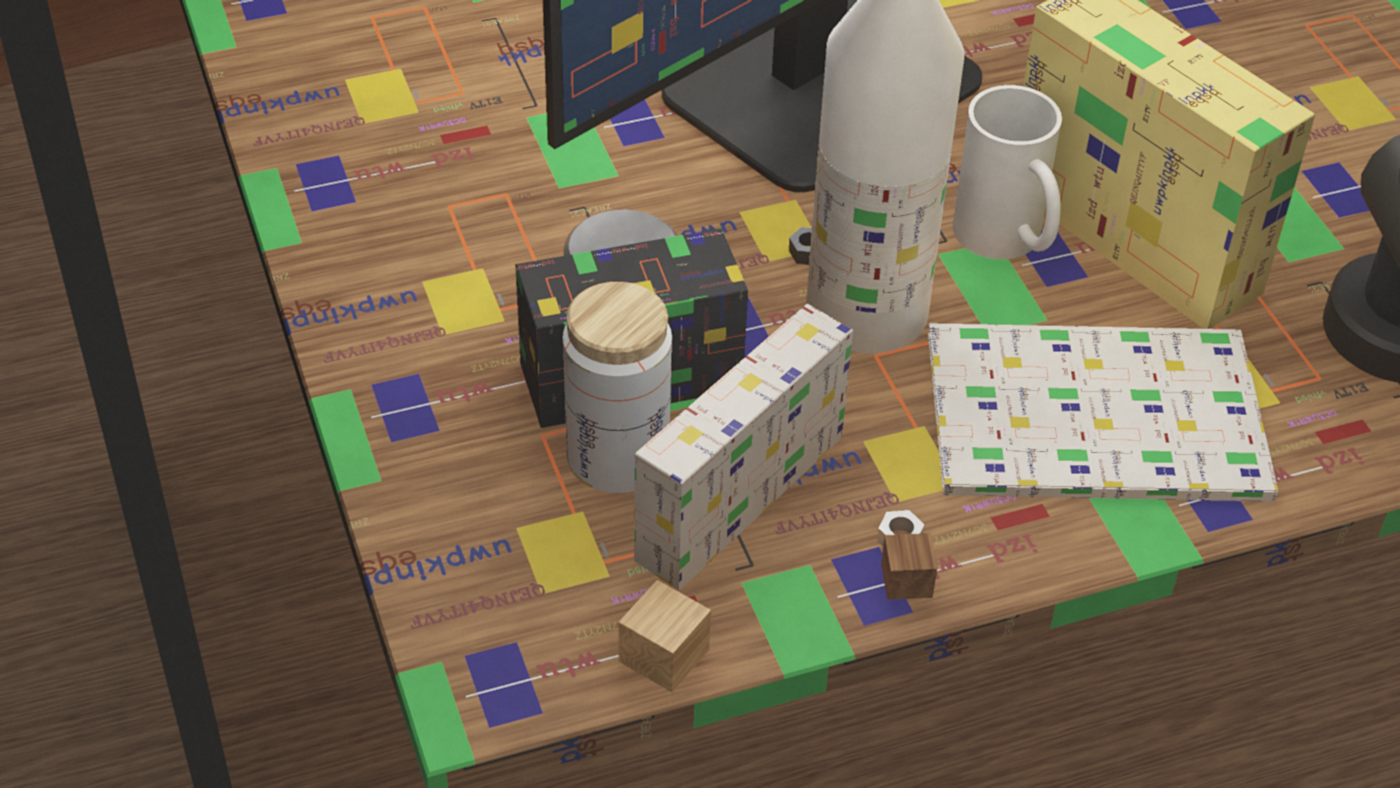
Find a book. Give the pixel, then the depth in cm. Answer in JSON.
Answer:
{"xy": [1098, 413], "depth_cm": 149.9}

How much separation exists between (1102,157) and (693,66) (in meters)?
0.30

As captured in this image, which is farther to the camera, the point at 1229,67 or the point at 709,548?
the point at 1229,67

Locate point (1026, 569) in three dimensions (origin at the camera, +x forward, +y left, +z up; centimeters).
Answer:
(141.6, -21.0, -11.3)

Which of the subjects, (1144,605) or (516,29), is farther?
(1144,605)

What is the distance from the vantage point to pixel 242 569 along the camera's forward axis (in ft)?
8.08

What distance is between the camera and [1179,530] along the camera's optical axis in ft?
4.73

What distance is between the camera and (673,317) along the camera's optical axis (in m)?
1.45

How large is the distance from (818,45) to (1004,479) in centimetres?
43.7

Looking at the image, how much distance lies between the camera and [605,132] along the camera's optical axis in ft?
5.60

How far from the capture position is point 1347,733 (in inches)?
92.37

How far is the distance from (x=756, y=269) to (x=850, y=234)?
145mm

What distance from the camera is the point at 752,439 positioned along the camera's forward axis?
137.3cm

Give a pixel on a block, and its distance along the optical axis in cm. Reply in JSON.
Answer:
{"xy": [664, 635], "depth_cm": 132.3}

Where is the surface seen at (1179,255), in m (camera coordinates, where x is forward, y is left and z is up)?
(1.555, -0.339, 0.098)

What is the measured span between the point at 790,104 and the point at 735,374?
0.40m

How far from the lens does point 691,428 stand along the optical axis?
4.436 ft

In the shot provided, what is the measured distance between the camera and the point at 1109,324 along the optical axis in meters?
1.57

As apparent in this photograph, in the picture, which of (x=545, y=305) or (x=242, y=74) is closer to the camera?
(x=545, y=305)
